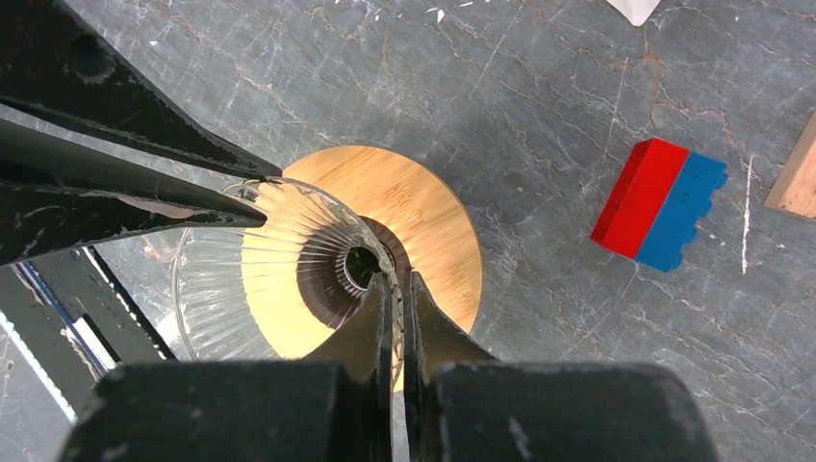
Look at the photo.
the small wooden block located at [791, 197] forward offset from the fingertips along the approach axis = 7 centimetres
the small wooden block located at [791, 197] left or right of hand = Right
